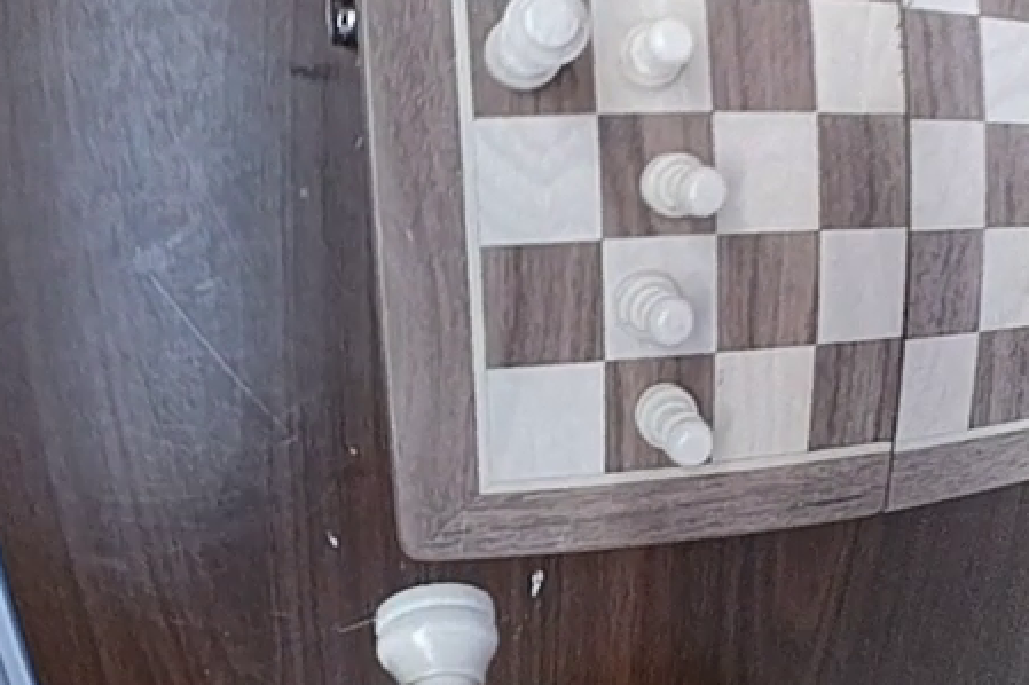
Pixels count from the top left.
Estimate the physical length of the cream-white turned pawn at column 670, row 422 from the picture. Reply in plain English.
The true length of the cream-white turned pawn at column 670, row 422, not its pixel size, is 2.3 centimeters.

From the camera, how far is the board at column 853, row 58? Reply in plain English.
Seen from the camera, the board at column 853, row 58 lies at a depth of 17.6 centimeters.

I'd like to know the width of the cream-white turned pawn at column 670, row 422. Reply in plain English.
Measured across, the cream-white turned pawn at column 670, row 422 comes to 1.4 centimeters.

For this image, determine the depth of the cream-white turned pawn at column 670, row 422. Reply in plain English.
The distance between the camera and the cream-white turned pawn at column 670, row 422 comes out to 18.3 centimeters.

